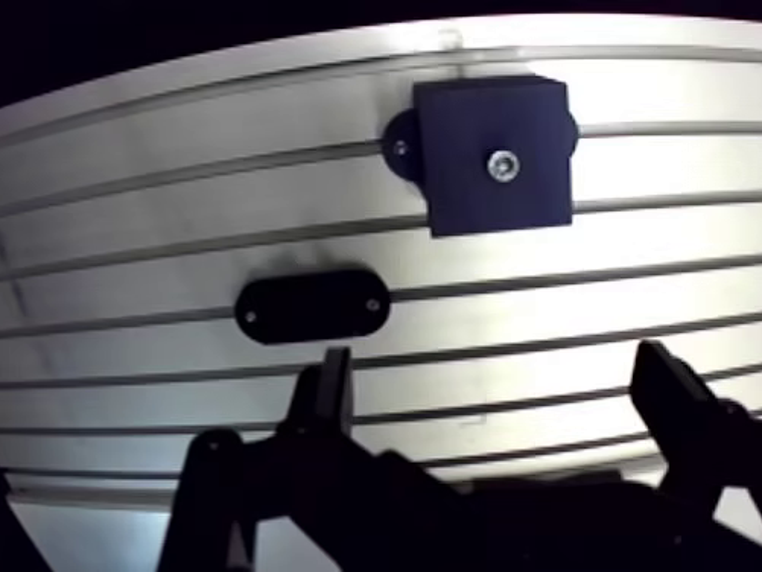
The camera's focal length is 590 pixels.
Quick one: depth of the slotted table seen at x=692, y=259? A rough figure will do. about 37 centimeters
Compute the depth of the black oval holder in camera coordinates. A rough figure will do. about 37 centimeters
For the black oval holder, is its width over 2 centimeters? yes
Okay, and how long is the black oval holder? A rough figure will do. about 11 centimeters
